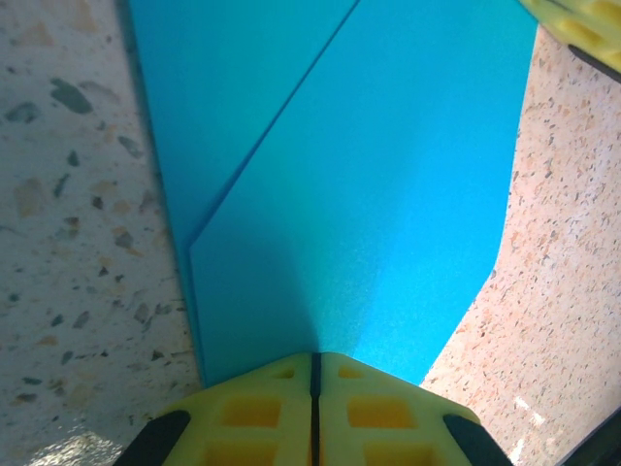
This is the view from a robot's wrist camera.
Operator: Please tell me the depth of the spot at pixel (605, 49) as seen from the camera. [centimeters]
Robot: 8.3 centimeters
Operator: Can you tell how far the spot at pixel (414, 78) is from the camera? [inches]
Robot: 3.1 inches
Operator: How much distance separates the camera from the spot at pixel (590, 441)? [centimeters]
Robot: 29.2 centimeters
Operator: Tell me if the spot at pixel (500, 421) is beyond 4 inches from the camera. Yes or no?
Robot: Yes
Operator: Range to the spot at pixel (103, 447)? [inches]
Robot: 2.8 inches
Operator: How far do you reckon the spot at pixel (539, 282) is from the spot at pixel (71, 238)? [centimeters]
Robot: 15.5 centimeters
